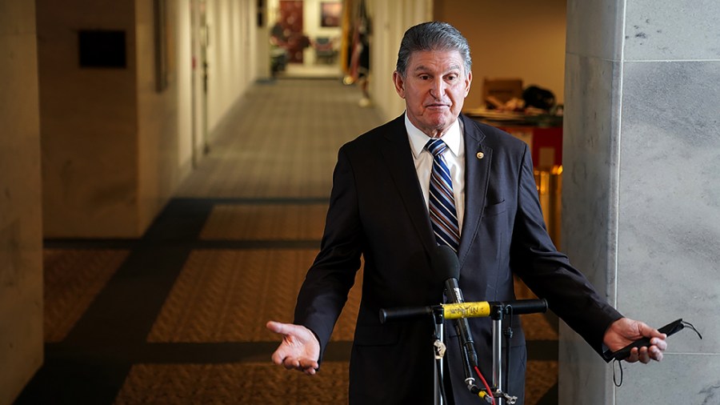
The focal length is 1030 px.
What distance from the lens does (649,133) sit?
312cm

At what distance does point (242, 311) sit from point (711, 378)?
145 inches

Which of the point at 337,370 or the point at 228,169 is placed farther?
the point at 228,169

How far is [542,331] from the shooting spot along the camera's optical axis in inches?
240

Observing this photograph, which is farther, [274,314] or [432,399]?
[274,314]

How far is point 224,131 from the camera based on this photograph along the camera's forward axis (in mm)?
16297

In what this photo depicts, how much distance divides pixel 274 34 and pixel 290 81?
5.79 m

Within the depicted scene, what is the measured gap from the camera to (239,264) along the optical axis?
768cm

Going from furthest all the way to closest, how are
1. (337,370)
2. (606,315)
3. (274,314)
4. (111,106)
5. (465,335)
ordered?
(111,106), (274,314), (337,370), (606,315), (465,335)

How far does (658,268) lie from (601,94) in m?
0.57

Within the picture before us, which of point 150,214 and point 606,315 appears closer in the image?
point 606,315

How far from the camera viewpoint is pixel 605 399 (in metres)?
3.26

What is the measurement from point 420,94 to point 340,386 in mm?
2874

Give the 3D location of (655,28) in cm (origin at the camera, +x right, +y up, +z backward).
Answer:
(88, 52, -305)

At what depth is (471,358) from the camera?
1.98 m

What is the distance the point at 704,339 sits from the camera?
126 inches

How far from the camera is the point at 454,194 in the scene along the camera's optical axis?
2.62 meters

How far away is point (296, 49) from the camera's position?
36.6 meters

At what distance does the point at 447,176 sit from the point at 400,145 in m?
0.15

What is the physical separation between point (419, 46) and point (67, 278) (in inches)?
212

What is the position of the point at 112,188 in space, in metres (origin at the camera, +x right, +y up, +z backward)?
(-2.03, 0.11, -8.41)

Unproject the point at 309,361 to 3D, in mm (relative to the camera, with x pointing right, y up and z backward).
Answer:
(-112, -350, -2262)

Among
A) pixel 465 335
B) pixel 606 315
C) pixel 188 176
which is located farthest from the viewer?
pixel 188 176
